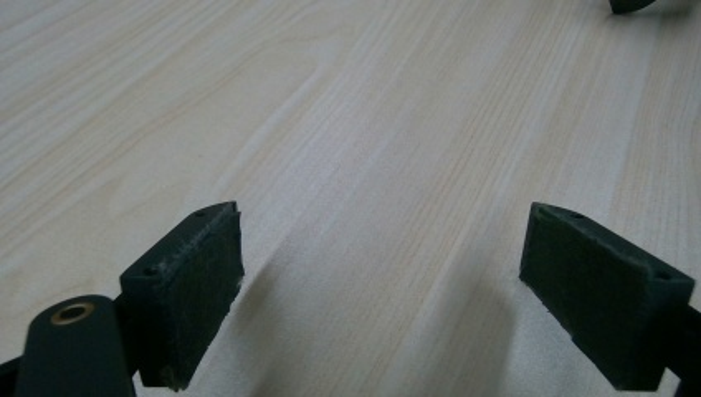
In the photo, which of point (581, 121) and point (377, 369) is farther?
point (581, 121)

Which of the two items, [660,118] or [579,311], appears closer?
[579,311]

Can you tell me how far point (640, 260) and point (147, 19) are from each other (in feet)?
0.684

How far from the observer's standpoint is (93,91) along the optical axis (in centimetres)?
14.8

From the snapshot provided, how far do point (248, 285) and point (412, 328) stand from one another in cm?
5.1

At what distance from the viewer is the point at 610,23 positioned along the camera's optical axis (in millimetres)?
171

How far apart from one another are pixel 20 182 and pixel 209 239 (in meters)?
0.102

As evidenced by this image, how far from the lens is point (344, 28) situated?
0.168 m

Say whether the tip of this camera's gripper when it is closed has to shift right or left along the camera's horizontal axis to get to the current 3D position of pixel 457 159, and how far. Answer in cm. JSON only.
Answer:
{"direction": "right", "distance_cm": 3.0}

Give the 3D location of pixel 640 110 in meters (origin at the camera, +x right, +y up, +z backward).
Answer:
(0.117, 0.036, -0.144)

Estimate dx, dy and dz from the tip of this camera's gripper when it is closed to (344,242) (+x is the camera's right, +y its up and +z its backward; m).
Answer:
(-0.011, -0.007, -0.003)

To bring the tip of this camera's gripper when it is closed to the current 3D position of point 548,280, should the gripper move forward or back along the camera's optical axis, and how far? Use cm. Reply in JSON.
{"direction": "back", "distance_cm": 3.0}

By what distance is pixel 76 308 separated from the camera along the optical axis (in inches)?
2.37

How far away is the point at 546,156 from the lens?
0.133m

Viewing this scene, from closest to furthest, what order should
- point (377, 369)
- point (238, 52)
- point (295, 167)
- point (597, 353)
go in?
point (597, 353), point (377, 369), point (295, 167), point (238, 52)

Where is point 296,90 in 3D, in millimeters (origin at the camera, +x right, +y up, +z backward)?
(-22, 45, -148)

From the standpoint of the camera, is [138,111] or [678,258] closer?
[678,258]

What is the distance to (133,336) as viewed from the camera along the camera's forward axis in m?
0.062

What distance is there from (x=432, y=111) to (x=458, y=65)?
31mm

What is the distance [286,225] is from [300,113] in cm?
4.9

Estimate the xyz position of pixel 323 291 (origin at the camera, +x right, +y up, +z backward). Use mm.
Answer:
(-8, -28, -109)

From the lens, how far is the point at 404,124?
14.0 centimetres

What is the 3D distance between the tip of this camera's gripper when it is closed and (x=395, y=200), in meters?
0.013

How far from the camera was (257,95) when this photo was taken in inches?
5.78

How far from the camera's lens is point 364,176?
128 millimetres

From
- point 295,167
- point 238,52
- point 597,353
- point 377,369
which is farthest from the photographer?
point 238,52

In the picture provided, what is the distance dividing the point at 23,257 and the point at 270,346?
0.280 ft
